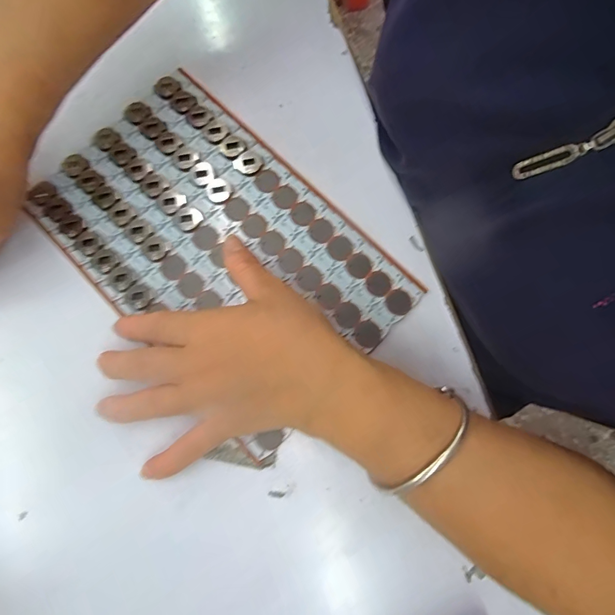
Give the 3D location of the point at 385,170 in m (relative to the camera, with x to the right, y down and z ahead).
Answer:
(0.057, -0.101, 0.298)

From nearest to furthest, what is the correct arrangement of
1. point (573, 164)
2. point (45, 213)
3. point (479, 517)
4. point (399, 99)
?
point (573, 164)
point (479, 517)
point (399, 99)
point (45, 213)

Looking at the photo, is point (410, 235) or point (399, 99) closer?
point (399, 99)

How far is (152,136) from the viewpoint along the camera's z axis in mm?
299

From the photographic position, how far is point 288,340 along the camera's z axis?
22.1cm

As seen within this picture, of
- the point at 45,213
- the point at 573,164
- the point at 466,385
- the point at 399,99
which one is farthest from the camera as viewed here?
the point at 45,213

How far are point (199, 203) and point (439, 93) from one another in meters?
0.17

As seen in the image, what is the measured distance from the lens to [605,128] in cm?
16.3

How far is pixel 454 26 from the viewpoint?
0.619 feet

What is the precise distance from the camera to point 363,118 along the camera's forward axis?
30.8cm

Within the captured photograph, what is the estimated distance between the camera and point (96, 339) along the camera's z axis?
0.31m

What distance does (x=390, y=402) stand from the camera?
20.5cm

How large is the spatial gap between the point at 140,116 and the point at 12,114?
0.09 m

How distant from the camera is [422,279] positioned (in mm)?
276

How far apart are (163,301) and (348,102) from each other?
0.674ft

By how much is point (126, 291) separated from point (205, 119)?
0.14 meters

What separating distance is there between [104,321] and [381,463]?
0.23 meters

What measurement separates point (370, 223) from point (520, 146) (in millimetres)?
113

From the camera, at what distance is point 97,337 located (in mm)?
314

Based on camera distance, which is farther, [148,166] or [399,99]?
[148,166]

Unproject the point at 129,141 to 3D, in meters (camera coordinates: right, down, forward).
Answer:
(-0.132, -0.124, 0.301)

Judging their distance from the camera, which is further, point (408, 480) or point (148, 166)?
point (148, 166)

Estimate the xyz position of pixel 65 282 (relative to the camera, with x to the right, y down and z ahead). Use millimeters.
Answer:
(-185, -19, 310)
